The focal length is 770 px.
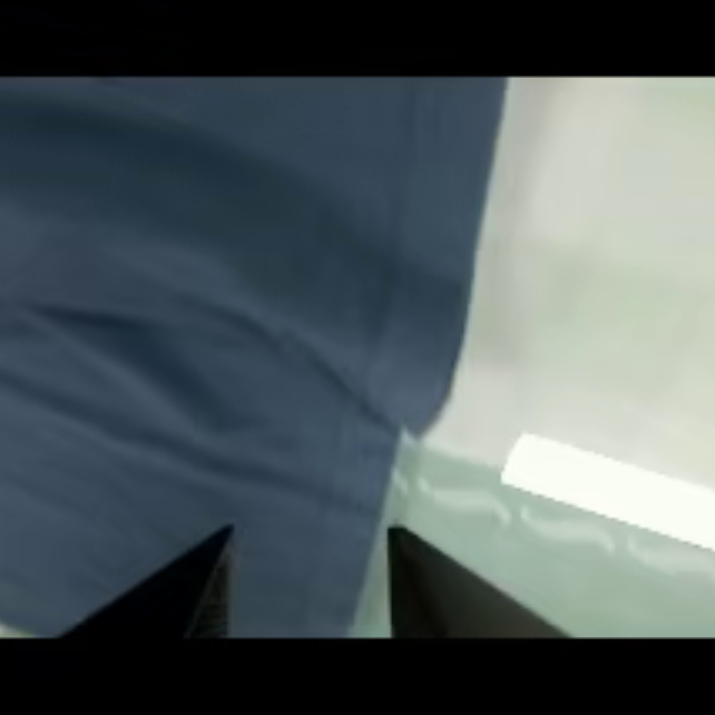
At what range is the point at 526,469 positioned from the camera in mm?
259

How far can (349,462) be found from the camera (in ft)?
0.90

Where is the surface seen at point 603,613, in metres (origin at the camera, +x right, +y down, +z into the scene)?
(0.092, 0.096, 0.289)

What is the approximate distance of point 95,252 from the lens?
247 mm

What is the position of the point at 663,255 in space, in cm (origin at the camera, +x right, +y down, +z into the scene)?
(8.0, -2.7, 21.0)

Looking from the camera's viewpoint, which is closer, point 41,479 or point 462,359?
point 462,359

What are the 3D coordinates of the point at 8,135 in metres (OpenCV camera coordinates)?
(-0.106, -0.068, 0.231)

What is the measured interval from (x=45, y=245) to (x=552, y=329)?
0.16 metres

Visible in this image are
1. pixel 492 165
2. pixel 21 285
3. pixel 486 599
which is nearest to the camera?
pixel 486 599

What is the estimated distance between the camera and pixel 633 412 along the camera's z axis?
0.780ft

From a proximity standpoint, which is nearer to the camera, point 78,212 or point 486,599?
point 486,599

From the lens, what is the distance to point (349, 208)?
220 mm

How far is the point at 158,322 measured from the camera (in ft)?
0.84

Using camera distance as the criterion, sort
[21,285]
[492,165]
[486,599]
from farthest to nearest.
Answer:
[21,285], [492,165], [486,599]

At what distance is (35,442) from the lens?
0.30 meters

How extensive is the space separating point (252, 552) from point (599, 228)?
19.0cm

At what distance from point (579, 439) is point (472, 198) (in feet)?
0.28

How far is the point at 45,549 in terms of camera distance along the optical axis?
346 mm

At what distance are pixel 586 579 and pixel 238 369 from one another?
0.15m

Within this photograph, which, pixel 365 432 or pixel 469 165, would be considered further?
pixel 365 432

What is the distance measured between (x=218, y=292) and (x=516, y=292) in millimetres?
92

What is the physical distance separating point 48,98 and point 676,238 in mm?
178

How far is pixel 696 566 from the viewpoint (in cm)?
26.6
